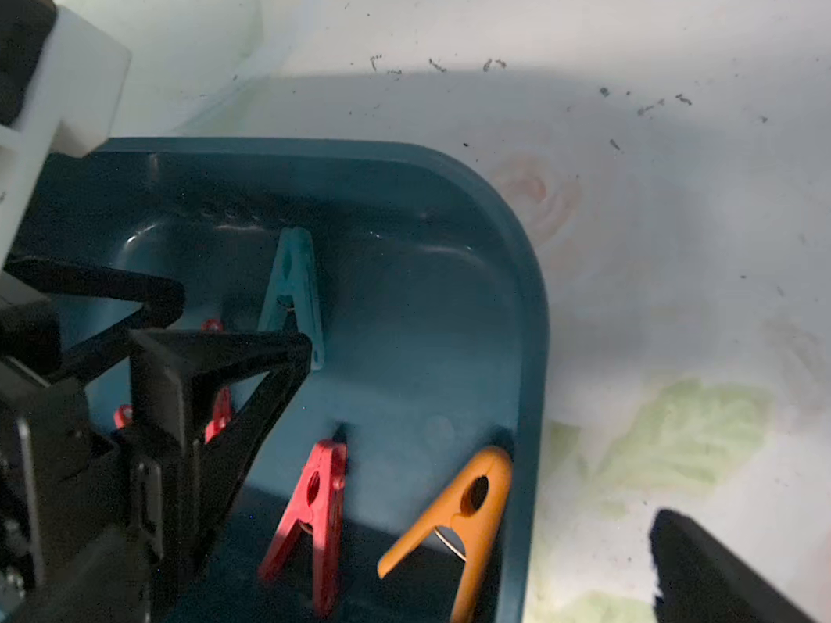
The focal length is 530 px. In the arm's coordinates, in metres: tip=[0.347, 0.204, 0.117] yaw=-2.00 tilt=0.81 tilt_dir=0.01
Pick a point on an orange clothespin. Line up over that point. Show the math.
Orange clothespin: pixel (467, 510)
Spot straight below the gripper: (497, 471)
Error right in the image ≈ -0.012 m
Error up in the image ≈ -0.013 m
Image right, in the arm's axes = (cos(yaw), sin(yaw)) = (cos(-2.00), sin(-2.00)) = (-0.416, -0.909)
Image up, in the arm's axes = (-sin(yaw), cos(yaw)) = (0.909, -0.416)
Move = error right × image right + error up × image up = -0.012 × (-0.416, -0.909) + (-0.013) × (0.909, -0.416) = (-0.007, 0.016) m
Target = tip + move = (0.347, 0.204) + (-0.007, 0.016) = (0.340, 0.220) m
Distance to move = √((-0.007)² + 0.016²) = 0.017 m
Already lined up (within 0.02 m)? 0.017 < 0.02, so yes
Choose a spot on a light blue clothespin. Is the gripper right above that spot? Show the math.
Light blue clothespin: pixel (295, 275)
Spot straight below the gripper: (497, 471)
Error right in the image ≈ -0.080 m
Error up in the image ≈ 0.066 m
Image right, in the arm's axes = (cos(yaw), sin(yaw)) = (cos(-2.00), sin(-2.00)) = (-0.416, -0.909)
Image up, in the arm's axes = (-sin(yaw), cos(yaw)) = (0.909, -0.416)
Move = error right × image right + error up × image up = -0.080 × (-0.416, -0.909) + 0.066 × (0.909, -0.416) = (0.093, 0.045) m
Target = tip + move = (0.347, 0.204) + (0.093, 0.045) = (0.440, 0.249) m
Distance to move = √(0.093² + 0.045²) = 0.103 m
Lined up (within 0.02 m)? 0.103 ≥ 0.02, so no
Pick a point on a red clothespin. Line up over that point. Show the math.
Red clothespin: pixel (316, 510)
Spot straight below the gripper: (497, 471)
Error right in the image ≈ -0.069 m
Error up in the image ≈ -0.017 m
Image right, in the arm's axes = (cos(yaw), sin(yaw)) = (cos(-2.00), sin(-2.00)) = (-0.416, -0.909)
Image up, in the arm's axes = (-sin(yaw), cos(yaw)) = (0.909, -0.416)
Move = error right × image right + error up × image up = -0.069 × (-0.416, -0.909) + (-0.017) × (0.909, -0.416) = (0.013, 0.070) m
Target = tip + move = (0.347, 0.204) + (0.013, 0.070) = (0.360, 0.274) m
Distance to move = √(0.013² + 0.070²) = 0.071 m
Already lined up (within 0.02 m)? 0.071 ≥ 0.02, so no
